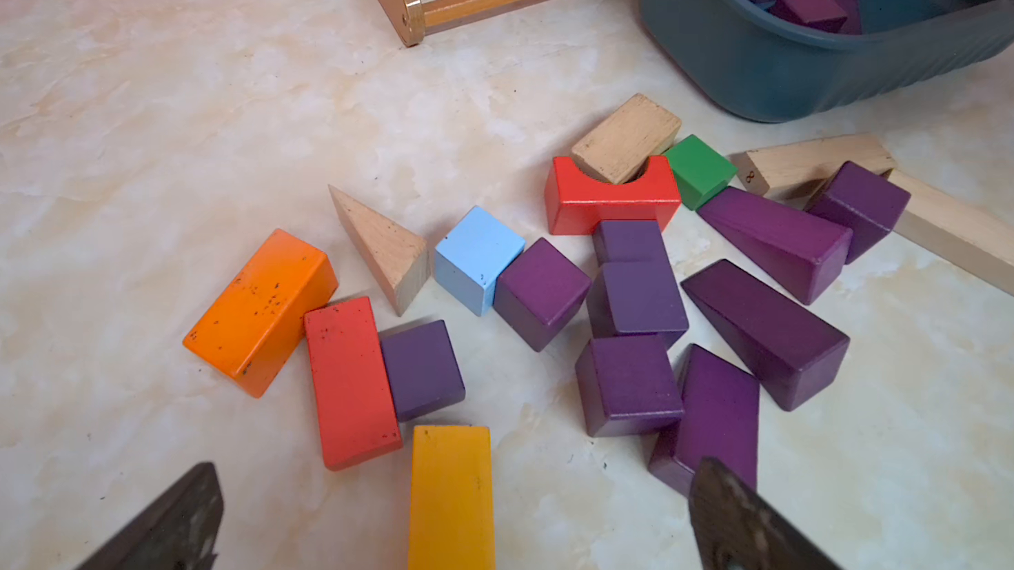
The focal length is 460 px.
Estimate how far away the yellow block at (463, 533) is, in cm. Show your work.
Real size ≈ 2.8 cm
Opposite edges: (410, 533), (493, 533)
Size in the image = 493 - 410 = 83 px
Depth = focal length * real size / size in the image = 460 * 2.8 / 83 = 15.5 cm
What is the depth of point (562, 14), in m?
0.345
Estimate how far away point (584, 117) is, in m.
0.288
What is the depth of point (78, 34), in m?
0.342
